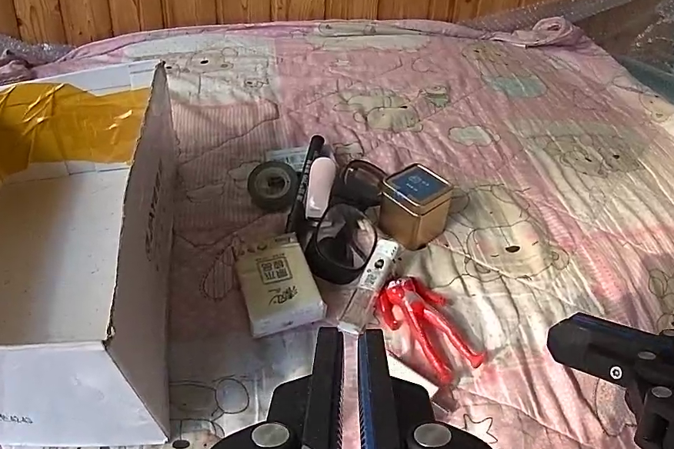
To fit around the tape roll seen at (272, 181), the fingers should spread 48 millimetres.
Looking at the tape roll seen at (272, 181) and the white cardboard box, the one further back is the tape roll.
